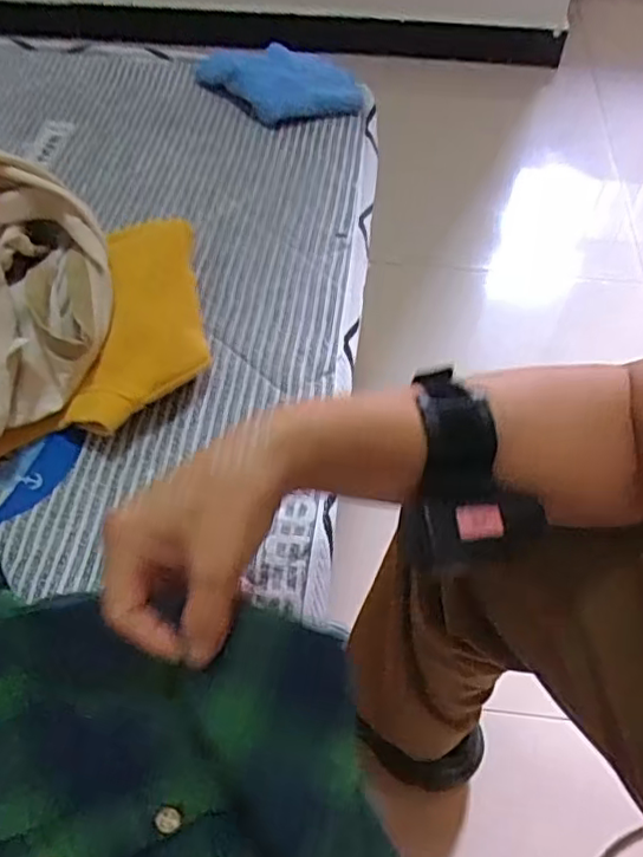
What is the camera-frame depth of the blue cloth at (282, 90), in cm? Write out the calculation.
Opposite edges: (203, 87), (350, 72)
True span parallel to the image plane ≈ 15.8 cm
Span in the image = √((350 − 203)² + (87 − 72)²) = 148 px
Focal length ≈ 720 px
Depth = focal length × true span / span in the image = 720 × 15.8 / 148 = 76.9 cm
